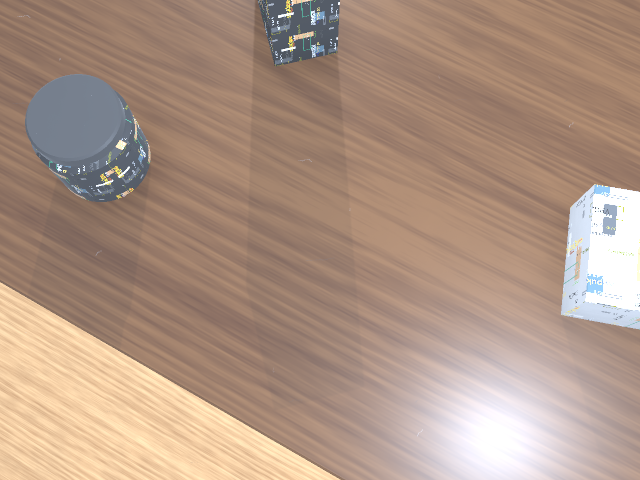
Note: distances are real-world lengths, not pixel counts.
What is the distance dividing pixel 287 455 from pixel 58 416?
0.487 m

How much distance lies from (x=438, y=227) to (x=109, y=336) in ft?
1.026

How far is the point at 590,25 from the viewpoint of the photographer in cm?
70.2

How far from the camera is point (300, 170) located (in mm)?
656

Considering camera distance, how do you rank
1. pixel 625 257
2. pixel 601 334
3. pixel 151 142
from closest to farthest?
pixel 625 257 < pixel 601 334 < pixel 151 142

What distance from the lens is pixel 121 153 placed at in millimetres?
582

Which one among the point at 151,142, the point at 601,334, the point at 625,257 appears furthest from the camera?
the point at 151,142

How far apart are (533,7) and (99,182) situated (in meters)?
0.464

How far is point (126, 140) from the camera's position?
582mm

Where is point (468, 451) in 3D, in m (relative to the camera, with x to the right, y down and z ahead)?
(0.125, 0.178, 0.583)

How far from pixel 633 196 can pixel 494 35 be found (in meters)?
0.223

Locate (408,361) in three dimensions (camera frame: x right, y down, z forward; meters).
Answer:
(0.077, 0.106, 0.604)

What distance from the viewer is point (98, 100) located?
57.1cm

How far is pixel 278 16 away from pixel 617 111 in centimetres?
34.1

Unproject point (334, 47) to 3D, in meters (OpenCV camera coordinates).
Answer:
(0.014, -0.190, 0.681)

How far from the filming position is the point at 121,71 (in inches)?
27.01

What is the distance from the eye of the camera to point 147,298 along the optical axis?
2.034 ft

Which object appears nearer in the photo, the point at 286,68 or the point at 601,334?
the point at 601,334

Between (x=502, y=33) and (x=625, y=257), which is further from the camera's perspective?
(x=502, y=33)

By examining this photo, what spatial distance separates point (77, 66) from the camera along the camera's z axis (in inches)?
27.07

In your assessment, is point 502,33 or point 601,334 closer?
point 601,334

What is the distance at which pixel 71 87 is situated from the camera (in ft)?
1.885

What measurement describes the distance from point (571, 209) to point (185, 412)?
1.036 meters
